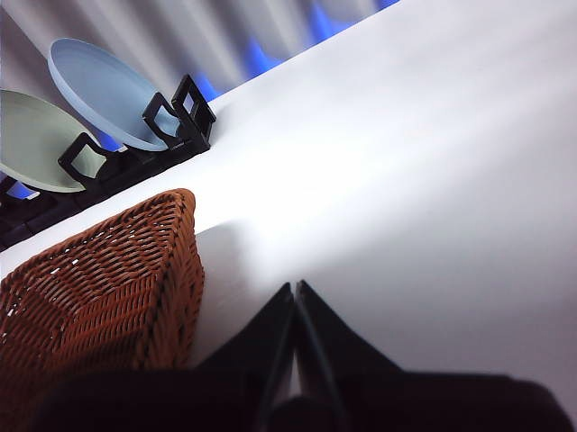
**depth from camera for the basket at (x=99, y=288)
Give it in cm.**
about 37.1 cm

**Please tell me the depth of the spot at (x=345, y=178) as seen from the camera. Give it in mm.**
about 361 mm

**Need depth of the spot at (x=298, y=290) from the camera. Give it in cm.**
about 12.8 cm

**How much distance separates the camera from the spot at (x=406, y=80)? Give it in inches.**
about 17.9 in

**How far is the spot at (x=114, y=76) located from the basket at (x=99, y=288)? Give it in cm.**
about 38.9 cm

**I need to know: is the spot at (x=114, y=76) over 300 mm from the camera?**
yes

